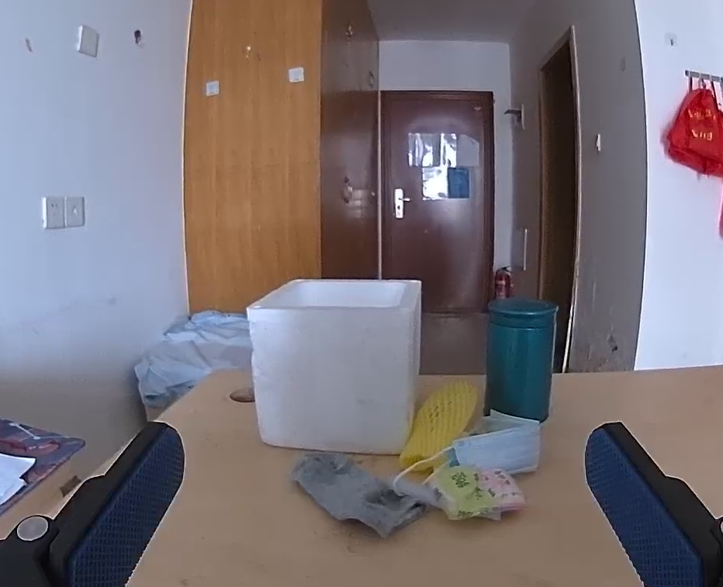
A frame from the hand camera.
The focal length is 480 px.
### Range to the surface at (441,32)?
About 362.6 cm

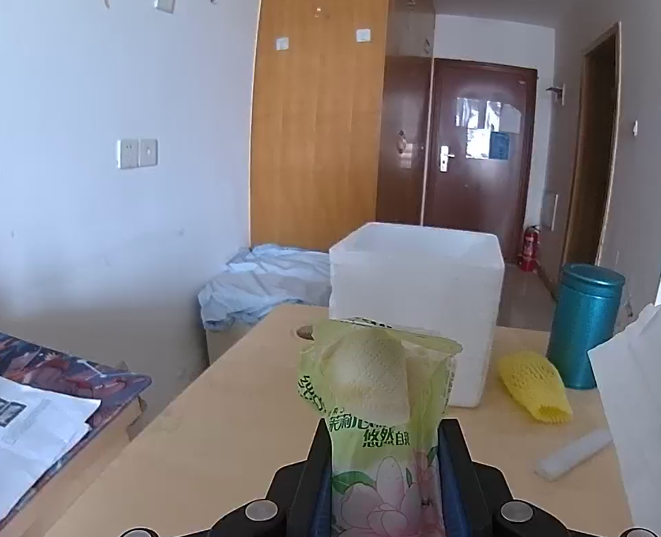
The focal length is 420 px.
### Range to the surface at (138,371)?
About 121.2 cm

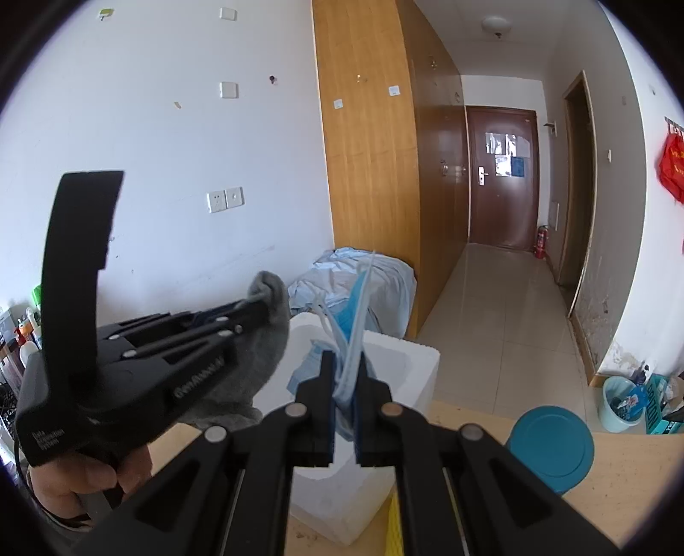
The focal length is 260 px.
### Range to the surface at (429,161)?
About 136.5 cm

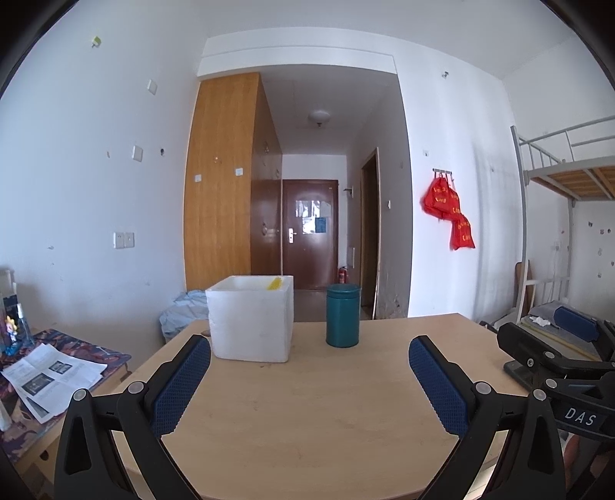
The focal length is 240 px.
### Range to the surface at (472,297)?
About 176.1 cm

